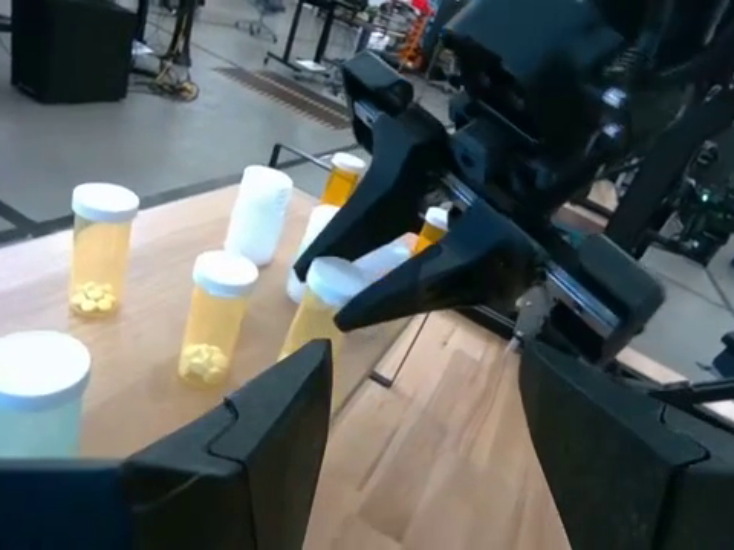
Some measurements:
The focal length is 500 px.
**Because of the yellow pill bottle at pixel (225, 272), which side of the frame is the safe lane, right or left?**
right

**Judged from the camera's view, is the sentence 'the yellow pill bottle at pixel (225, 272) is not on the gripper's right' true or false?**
true

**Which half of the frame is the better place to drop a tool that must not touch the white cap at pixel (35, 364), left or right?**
right

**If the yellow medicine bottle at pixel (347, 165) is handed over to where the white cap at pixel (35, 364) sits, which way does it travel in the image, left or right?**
left

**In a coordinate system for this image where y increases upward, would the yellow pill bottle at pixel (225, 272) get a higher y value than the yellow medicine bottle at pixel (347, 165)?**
no

